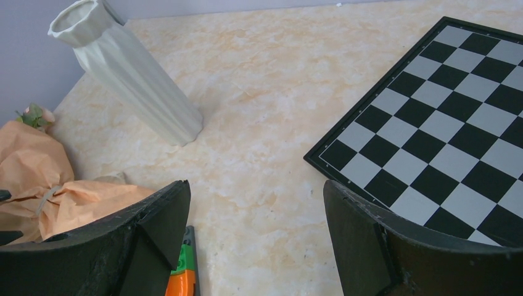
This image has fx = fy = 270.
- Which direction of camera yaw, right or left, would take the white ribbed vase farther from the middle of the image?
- right
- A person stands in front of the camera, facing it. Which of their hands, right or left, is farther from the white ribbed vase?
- left
